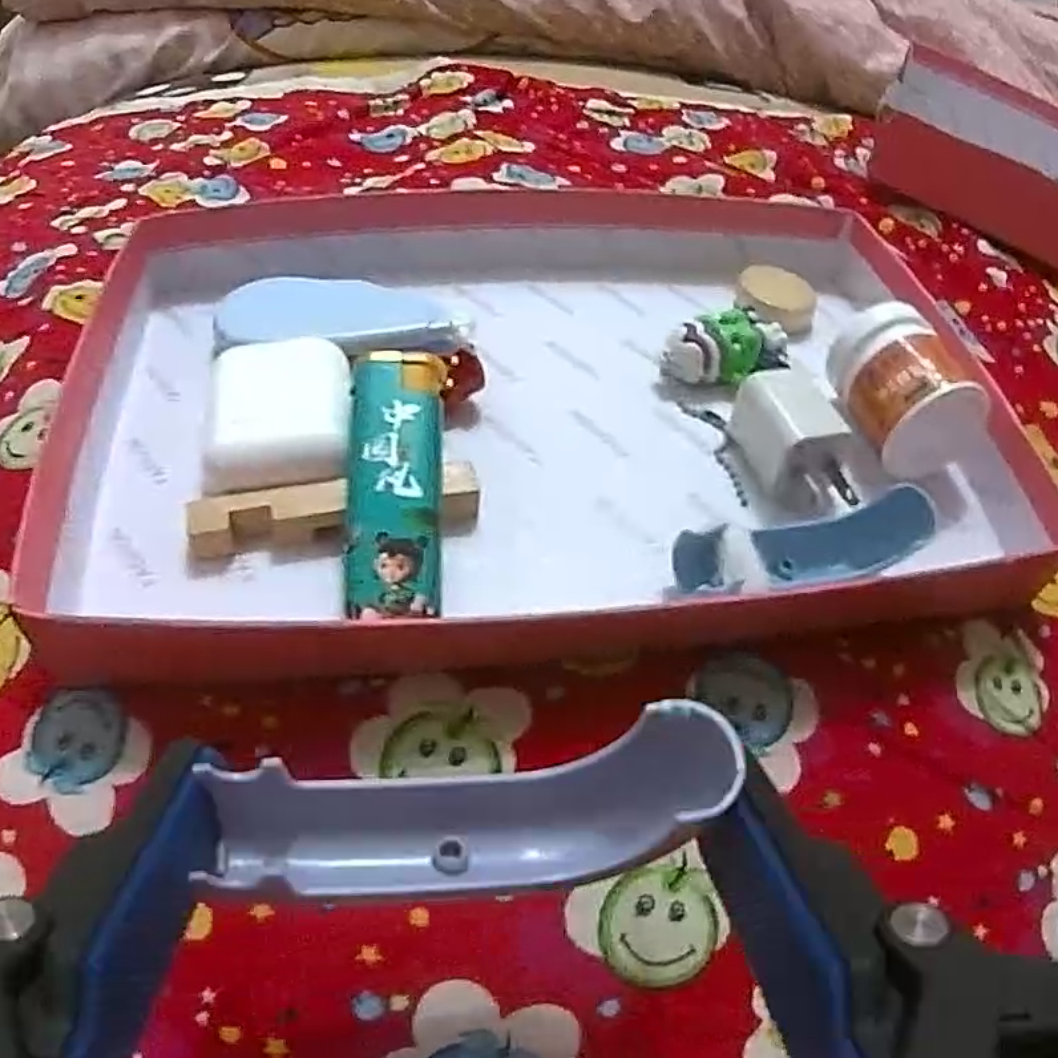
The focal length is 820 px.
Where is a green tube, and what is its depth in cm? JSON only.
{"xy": [396, 412], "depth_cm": 20.2}
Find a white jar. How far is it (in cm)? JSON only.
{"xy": [905, 388], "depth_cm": 20.8}
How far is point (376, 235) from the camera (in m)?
0.278
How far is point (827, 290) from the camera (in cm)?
29.8
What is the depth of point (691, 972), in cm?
14.6
